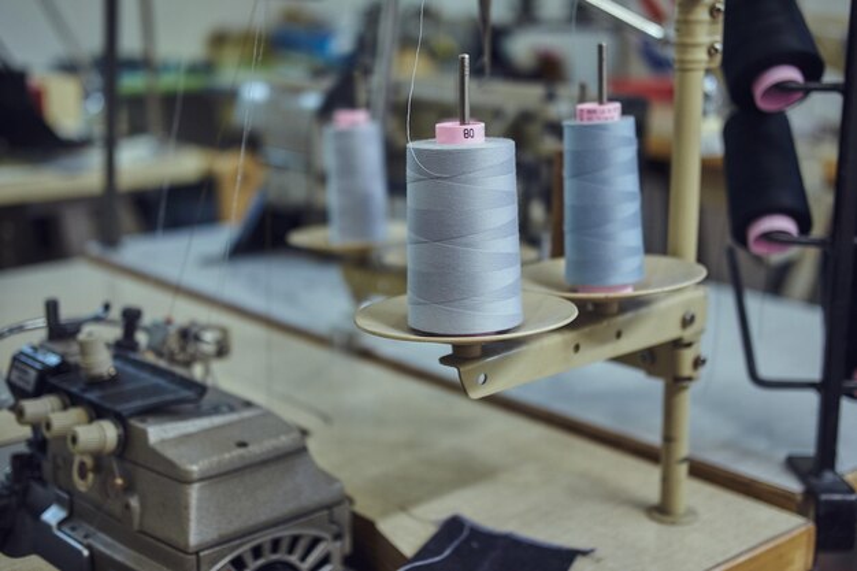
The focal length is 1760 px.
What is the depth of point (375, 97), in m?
1.554
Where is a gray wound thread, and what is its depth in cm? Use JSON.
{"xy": [463, 237], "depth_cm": 96.8}
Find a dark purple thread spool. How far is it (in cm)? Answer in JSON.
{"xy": [763, 181], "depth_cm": 113.8}
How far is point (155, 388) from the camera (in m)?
1.073
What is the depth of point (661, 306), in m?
1.100
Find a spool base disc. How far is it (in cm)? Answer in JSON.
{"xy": [399, 327], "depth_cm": 99.6}
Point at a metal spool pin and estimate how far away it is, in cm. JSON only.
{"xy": [464, 89], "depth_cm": 96.1}
